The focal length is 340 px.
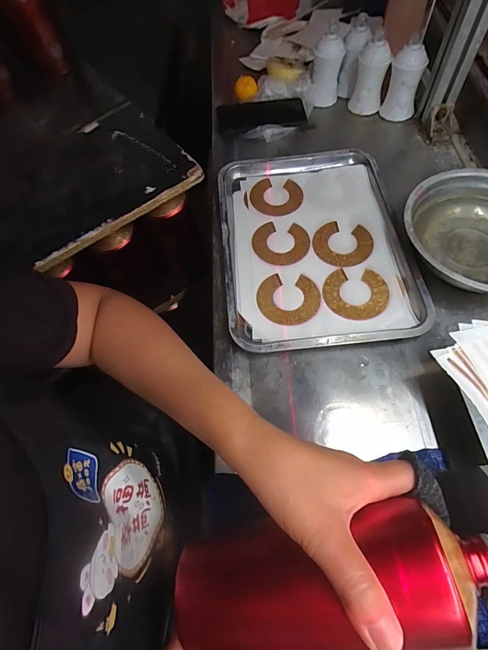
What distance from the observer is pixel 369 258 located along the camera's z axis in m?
0.471

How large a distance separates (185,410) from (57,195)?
42.0 cm

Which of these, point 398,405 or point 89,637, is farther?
point 398,405

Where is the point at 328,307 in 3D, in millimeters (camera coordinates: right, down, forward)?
(112, -23, 444)

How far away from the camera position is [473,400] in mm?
327

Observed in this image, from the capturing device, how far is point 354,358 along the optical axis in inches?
16.25

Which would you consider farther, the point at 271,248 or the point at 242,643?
the point at 271,248

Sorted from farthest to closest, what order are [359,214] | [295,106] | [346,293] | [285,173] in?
[295,106]
[285,173]
[359,214]
[346,293]

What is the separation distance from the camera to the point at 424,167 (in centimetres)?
58.3

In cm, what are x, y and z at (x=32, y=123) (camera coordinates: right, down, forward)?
(-38.2, -36.5, 60.9)

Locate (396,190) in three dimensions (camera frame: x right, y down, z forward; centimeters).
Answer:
(27.4, -24.3, 60.7)

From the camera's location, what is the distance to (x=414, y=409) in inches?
15.27

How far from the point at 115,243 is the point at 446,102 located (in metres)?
0.592

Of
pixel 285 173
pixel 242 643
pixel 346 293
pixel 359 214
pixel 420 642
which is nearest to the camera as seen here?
pixel 420 642

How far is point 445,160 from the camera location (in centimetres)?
57.4

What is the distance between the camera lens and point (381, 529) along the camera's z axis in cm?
20.9

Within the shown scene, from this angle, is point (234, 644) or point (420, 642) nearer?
point (420, 642)

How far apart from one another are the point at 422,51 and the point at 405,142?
0.129 m

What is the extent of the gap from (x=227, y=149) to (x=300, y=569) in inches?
25.60

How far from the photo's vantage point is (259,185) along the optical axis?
557 mm

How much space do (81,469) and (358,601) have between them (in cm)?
19.5

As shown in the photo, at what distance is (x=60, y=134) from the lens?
0.581m

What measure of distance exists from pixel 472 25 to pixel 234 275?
49.1cm
